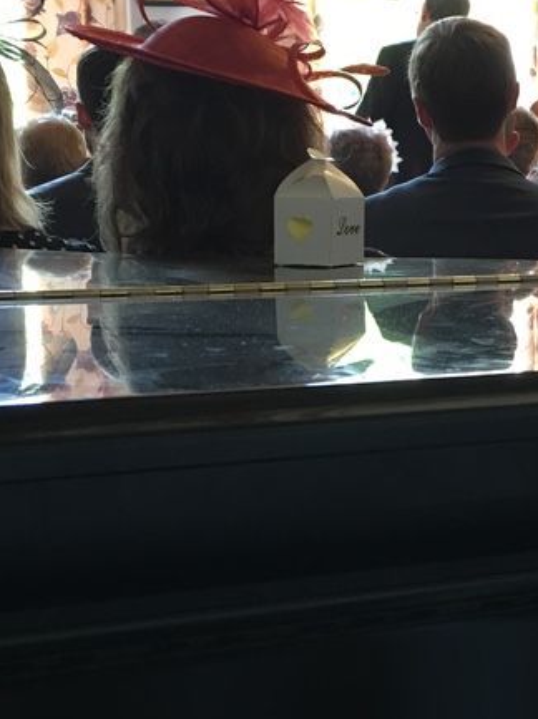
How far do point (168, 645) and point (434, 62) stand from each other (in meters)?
2.79

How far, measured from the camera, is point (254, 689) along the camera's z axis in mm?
816

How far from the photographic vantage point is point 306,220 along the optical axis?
203cm

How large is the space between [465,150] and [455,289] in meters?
1.85

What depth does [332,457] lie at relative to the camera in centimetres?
79

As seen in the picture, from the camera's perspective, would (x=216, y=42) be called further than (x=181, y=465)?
Yes

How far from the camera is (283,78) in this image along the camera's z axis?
2268mm

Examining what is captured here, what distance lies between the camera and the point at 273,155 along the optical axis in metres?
2.35

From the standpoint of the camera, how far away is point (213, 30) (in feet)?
7.47

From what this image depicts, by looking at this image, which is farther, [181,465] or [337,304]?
[337,304]

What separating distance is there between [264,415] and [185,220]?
1.63m

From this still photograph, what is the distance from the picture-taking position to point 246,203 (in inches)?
92.7

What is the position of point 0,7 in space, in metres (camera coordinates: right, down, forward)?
(-1.25, -1.65, 7.40)

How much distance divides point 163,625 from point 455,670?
188 mm

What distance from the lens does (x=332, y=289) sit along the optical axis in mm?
1622

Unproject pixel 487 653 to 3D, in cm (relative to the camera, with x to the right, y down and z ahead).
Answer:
(13, 17, 86)

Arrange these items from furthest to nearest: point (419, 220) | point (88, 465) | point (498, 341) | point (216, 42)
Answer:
point (419, 220), point (216, 42), point (498, 341), point (88, 465)

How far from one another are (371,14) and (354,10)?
10cm

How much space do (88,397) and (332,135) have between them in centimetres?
354

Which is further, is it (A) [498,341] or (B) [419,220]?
(B) [419,220]

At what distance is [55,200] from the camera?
3549 millimetres

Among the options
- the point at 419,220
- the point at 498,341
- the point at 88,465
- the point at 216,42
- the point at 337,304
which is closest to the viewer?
the point at 88,465

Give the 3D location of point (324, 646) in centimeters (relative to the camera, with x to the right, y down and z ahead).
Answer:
(3, 16, 83)
